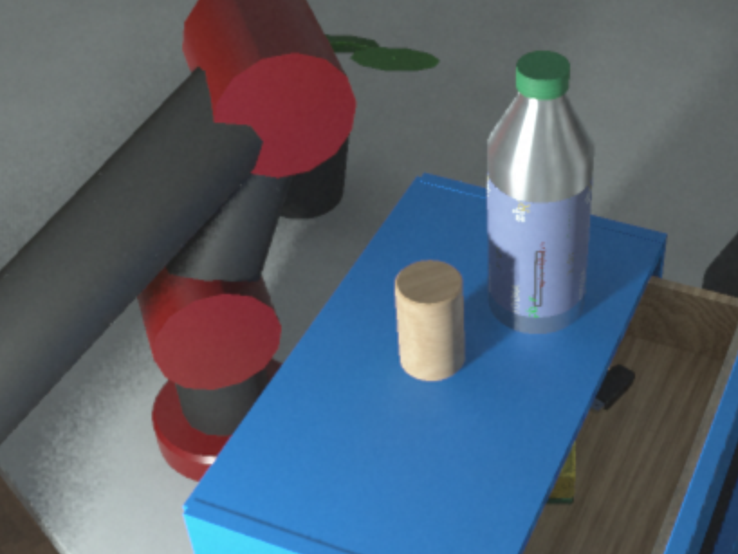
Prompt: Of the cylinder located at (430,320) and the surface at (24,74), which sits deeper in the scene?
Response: the surface at (24,74)

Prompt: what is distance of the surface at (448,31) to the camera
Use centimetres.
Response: 155.9 centimeters

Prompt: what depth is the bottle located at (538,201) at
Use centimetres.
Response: 73.8 centimeters

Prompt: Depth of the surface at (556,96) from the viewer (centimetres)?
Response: 71.0 centimeters

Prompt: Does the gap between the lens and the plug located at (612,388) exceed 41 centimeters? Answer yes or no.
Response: yes

